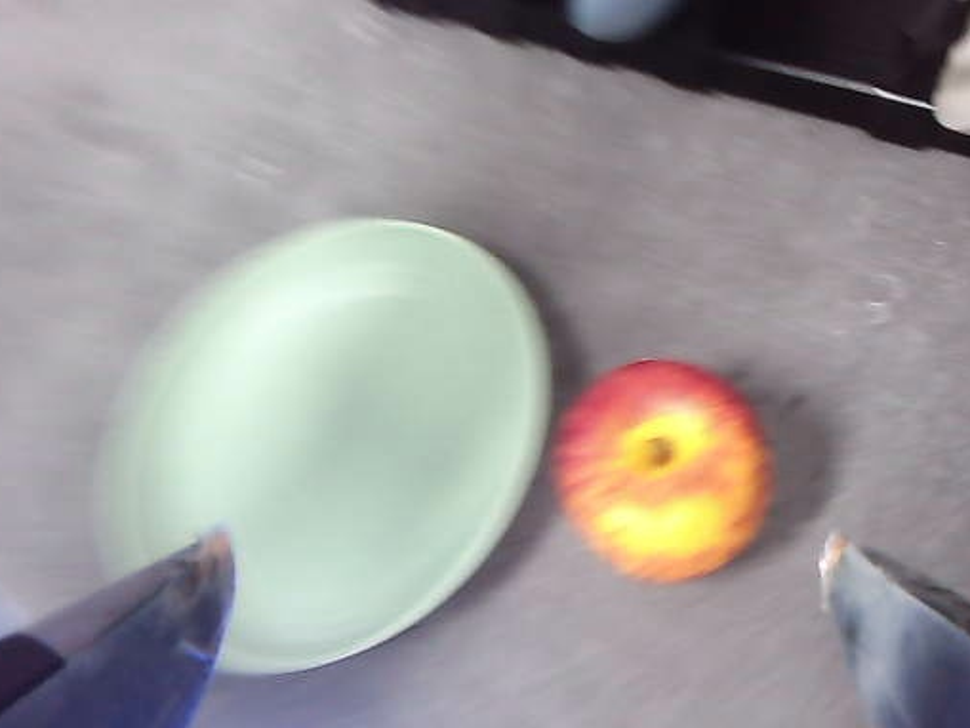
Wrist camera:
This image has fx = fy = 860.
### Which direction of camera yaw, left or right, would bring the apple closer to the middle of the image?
right

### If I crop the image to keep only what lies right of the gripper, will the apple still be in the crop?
yes

